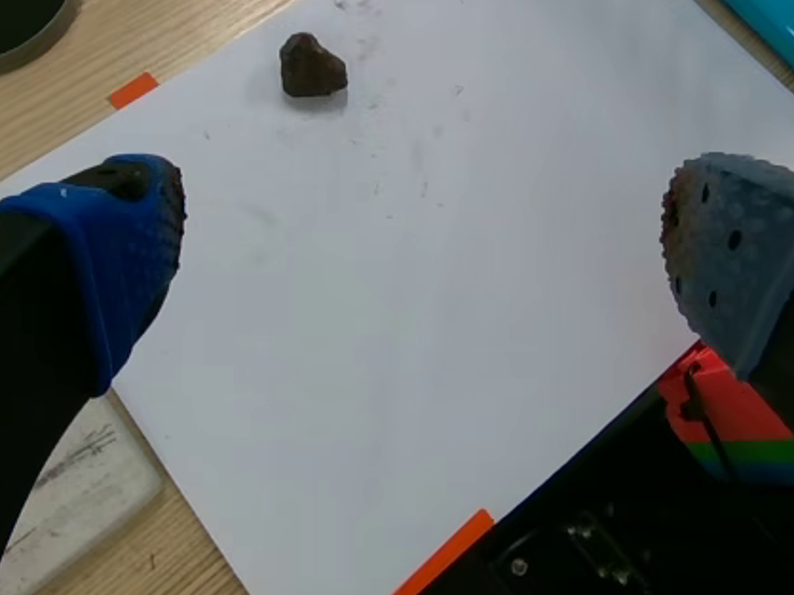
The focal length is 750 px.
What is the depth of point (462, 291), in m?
0.285
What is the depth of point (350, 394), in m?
0.268
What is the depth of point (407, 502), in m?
0.257
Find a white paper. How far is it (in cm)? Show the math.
Pixel: (415, 204)
Edges: (304, 1), (594, 435)
Apparent size = √((594 - 304)² + (435 - 1)²) = 522 px
Actual size ≈ 21.1 cm
Distance = focal length × actual size / apparent size = 750 × 21.1 / 522 = 30.3 cm
